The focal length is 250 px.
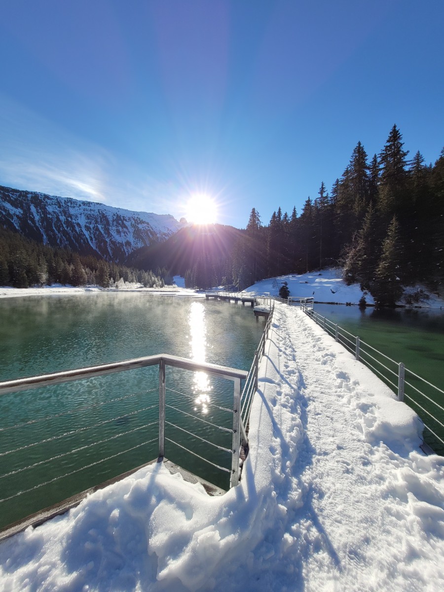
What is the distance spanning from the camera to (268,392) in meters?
6.63

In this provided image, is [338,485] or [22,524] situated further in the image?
[338,485]

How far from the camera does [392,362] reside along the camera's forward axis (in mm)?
14758

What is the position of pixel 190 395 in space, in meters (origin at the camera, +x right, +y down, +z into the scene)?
(-1.41, 4.41, 11.16)

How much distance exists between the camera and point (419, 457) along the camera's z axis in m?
4.47

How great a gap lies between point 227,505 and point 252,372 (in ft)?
14.5

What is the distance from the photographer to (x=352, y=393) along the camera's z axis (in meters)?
7.25

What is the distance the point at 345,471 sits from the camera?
14.1 feet

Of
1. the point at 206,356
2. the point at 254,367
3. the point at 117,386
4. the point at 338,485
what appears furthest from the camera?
the point at 206,356

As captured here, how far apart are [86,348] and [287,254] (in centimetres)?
5747

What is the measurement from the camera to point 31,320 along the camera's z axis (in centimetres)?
2923

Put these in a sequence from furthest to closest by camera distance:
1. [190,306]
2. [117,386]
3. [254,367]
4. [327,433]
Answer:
[190,306], [117,386], [254,367], [327,433]

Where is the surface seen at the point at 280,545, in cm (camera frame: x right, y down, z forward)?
(65, 274, 276)

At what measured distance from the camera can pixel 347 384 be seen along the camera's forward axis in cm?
790

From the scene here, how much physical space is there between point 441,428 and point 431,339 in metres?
15.5

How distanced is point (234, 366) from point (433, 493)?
35.3 ft

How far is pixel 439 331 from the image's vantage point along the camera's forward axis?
23031mm

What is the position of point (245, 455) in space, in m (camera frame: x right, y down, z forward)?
(0.39, 2.57, 4.05)

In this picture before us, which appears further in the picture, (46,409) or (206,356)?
(206,356)

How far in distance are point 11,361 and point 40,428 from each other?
29.6 feet

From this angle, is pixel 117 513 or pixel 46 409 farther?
pixel 46 409

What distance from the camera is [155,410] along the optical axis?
32.8 feet

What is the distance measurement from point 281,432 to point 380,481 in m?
1.69
